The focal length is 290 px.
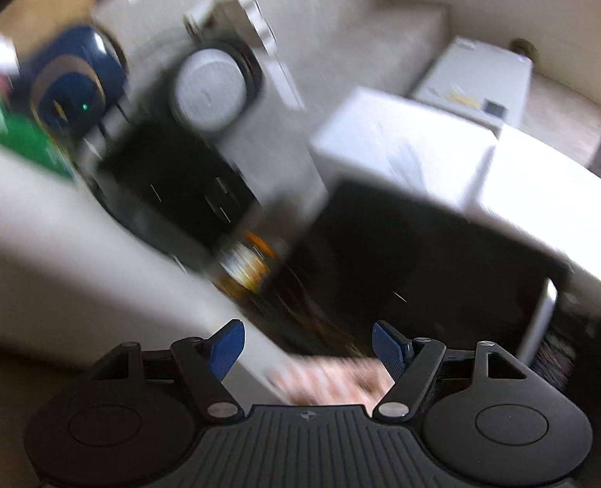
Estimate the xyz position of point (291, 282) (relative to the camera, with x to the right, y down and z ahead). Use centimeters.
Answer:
(-1.4, 5.9, 44.8)

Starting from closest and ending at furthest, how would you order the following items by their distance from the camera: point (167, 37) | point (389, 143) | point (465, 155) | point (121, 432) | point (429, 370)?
point (121, 432) → point (429, 370) → point (465, 155) → point (389, 143) → point (167, 37)

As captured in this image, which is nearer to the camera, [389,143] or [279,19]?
[389,143]

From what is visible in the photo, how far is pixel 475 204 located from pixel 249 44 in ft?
2.285

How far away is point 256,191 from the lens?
67.6cm

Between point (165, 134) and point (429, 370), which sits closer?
point (429, 370)

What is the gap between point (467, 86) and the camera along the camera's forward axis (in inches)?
28.05

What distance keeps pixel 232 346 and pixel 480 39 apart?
1448 millimetres

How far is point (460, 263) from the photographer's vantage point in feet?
1.169

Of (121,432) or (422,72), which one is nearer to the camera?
(121,432)

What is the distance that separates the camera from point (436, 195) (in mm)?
352

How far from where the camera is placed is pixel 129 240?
0.320 metres

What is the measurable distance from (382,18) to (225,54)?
0.787 metres

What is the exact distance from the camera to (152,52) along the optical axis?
0.510 metres

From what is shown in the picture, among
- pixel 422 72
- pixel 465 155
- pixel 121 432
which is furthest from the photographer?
pixel 422 72

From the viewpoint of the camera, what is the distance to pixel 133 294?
0.189 meters

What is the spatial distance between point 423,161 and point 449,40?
41.15 inches

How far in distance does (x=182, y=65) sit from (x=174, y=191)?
0.364 m

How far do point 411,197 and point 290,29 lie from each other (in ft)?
2.587

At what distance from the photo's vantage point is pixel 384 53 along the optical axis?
78.4 centimetres

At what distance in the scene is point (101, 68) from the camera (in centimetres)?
29.2

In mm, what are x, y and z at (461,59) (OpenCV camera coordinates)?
(579, -686, 781)

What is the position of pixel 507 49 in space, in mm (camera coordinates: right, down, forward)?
(879, -856, 789)
